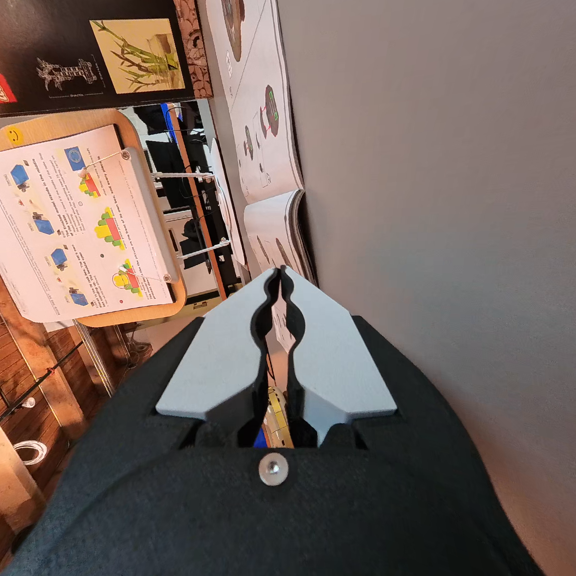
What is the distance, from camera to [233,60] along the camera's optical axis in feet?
0.745

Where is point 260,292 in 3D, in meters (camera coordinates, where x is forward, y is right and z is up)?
(0.109, -0.012, -0.002)

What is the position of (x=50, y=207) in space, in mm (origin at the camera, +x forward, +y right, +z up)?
(407, -388, 130)

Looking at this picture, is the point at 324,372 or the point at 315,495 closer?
the point at 315,495

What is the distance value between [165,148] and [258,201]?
60.76 inches

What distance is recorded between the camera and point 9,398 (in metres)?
2.982

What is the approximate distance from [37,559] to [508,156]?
0.392 feet

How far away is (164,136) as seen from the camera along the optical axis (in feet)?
12.489

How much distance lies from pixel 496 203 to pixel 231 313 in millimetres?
85

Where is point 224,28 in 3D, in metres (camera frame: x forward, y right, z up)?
(0.228, -0.057, 0.229)

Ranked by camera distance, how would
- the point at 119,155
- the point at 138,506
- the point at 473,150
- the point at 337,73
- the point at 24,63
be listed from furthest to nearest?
the point at 119,155 → the point at 24,63 → the point at 337,73 → the point at 473,150 → the point at 138,506

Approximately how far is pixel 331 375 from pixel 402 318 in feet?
0.163

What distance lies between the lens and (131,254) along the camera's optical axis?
1.411 ft

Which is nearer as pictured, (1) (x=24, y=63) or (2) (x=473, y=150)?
(2) (x=473, y=150)

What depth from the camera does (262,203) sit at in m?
0.239

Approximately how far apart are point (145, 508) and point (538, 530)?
107 mm

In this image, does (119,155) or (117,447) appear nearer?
(117,447)

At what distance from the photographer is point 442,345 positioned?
9.0 cm

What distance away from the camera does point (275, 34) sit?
14.2cm

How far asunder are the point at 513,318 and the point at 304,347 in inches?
2.20

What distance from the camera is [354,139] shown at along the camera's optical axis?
4.15 inches

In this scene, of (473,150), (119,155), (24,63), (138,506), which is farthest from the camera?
(119,155)

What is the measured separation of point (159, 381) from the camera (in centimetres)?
7.1
